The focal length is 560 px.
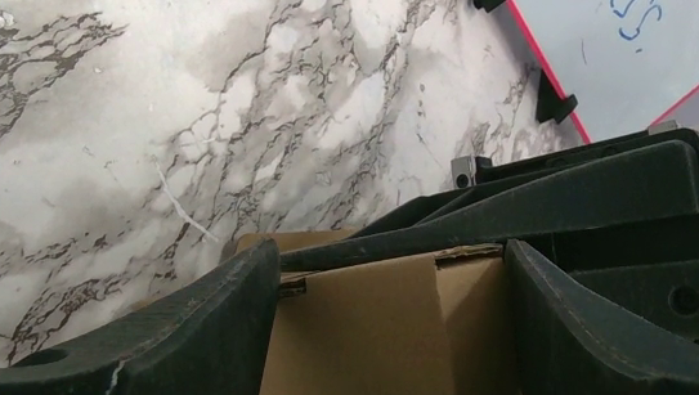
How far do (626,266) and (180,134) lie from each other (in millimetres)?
170

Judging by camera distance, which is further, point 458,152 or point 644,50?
point 644,50

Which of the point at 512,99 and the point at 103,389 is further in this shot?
the point at 512,99

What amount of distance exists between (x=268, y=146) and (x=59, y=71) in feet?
0.298

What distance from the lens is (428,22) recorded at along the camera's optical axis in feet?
1.266

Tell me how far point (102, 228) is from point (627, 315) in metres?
0.173

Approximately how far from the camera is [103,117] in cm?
20.5

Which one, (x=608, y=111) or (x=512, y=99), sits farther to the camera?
(x=608, y=111)

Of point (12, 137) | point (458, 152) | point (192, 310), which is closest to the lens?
point (192, 310)

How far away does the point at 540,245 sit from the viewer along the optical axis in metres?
0.165

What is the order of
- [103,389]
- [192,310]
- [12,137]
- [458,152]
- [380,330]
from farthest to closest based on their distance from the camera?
1. [458,152]
2. [12,137]
3. [380,330]
4. [192,310]
5. [103,389]

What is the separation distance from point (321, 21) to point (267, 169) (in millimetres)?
92

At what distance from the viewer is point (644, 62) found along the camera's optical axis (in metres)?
0.527

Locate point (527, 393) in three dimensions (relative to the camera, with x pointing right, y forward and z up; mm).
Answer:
(40, 121, -43)

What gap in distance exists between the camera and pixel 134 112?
0.214m

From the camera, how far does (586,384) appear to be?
0.079 meters

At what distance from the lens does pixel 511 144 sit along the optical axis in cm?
48.2

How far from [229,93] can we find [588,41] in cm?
37.9

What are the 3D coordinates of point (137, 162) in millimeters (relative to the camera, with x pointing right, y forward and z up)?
(-76, 214, 13)

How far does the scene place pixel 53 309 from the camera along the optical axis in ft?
0.618

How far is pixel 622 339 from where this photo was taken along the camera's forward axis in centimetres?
7.7

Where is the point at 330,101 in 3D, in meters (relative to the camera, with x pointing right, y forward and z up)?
(-0.009, 0.298, 0.051)

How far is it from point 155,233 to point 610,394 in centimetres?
18.1
